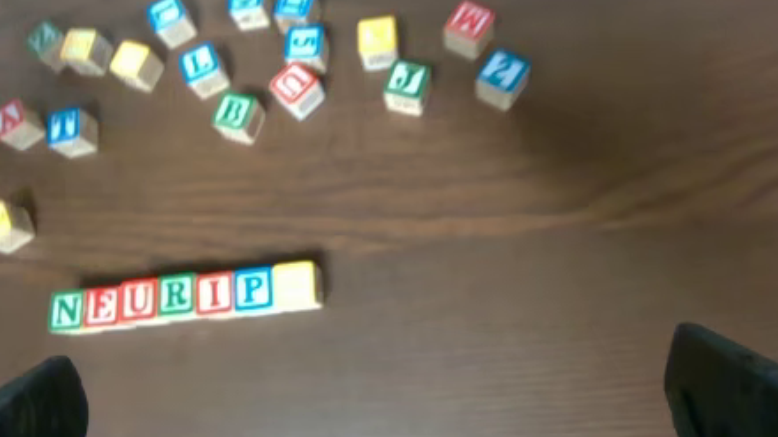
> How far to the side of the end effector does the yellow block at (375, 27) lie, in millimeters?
Right 13 mm.
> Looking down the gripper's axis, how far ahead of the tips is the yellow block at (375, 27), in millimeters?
~411 mm.
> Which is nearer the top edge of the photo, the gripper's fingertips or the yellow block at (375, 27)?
The yellow block at (375, 27).
